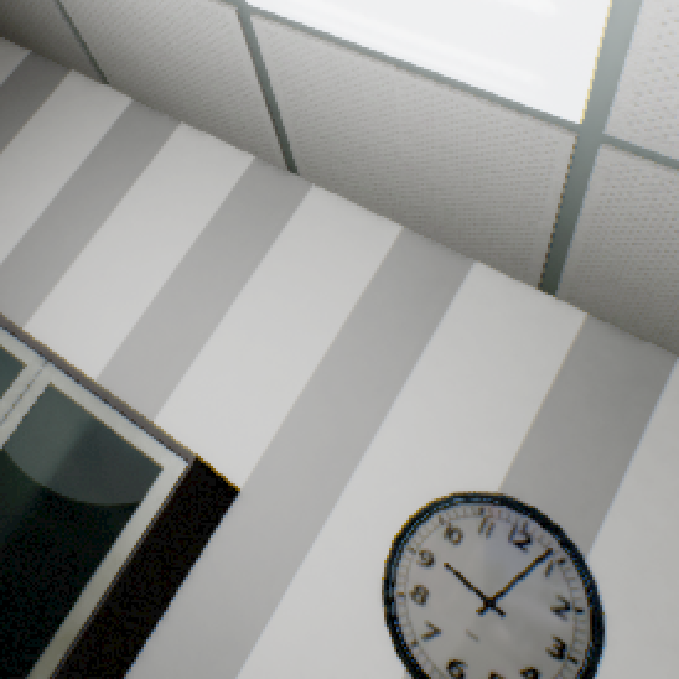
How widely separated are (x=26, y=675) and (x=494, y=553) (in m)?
1.31

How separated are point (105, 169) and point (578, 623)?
2262 mm

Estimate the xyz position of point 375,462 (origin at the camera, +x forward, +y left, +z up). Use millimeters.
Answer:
(2713, -92, -357)

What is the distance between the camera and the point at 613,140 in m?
1.88

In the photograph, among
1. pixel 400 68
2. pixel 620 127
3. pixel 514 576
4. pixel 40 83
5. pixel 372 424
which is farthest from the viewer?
pixel 40 83

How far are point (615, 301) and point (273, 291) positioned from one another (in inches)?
44.1

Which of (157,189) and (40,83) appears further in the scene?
(40,83)

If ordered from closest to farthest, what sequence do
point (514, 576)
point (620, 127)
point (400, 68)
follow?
point (620, 127) < point (400, 68) < point (514, 576)

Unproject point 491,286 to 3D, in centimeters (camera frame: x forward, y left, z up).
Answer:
(286, -50, 21)

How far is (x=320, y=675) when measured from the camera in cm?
255

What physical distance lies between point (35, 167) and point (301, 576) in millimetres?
1943

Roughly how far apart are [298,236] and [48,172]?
1158 mm

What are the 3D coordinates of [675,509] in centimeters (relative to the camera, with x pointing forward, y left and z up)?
(260, -93, -44)

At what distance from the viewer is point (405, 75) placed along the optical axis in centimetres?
203

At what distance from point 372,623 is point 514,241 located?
1.20 metres

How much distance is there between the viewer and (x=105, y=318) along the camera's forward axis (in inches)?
117

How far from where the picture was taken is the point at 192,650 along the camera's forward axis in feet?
8.51

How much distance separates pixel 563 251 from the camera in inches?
98.1

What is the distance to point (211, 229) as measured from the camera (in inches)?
120

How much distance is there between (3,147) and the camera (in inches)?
129

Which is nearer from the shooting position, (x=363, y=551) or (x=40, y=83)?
(x=363, y=551)

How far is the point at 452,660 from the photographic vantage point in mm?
2475

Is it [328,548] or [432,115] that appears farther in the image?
[328,548]
